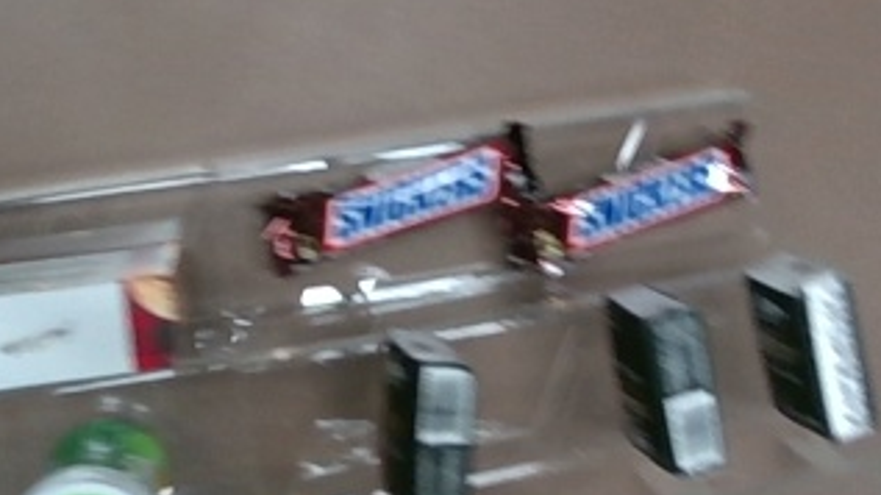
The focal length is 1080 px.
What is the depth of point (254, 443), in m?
0.56
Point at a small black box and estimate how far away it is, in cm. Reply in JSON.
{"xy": [668, 396], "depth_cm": 45.6}
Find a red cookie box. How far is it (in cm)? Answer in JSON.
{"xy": [73, 318], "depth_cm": 44.0}
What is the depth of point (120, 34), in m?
0.54
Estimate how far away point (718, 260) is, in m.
0.60
